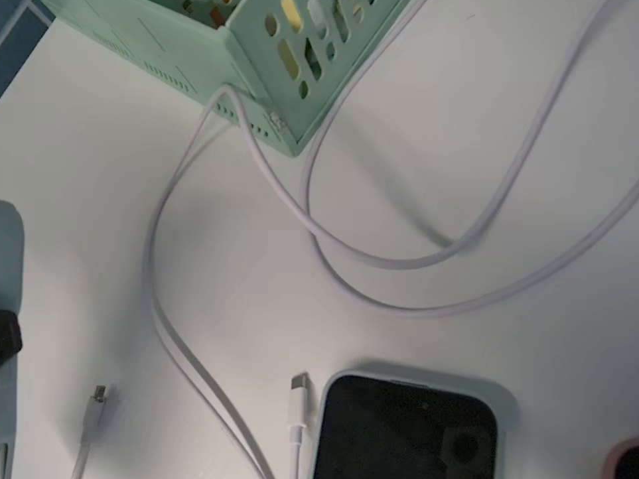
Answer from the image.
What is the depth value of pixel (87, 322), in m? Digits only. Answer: 0.280
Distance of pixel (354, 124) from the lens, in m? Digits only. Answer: 0.271
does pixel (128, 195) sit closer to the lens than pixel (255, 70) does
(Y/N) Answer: N
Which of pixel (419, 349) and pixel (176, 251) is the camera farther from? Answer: pixel (176, 251)
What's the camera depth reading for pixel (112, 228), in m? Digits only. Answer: 0.304
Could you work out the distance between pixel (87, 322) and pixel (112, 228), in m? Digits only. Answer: 0.065
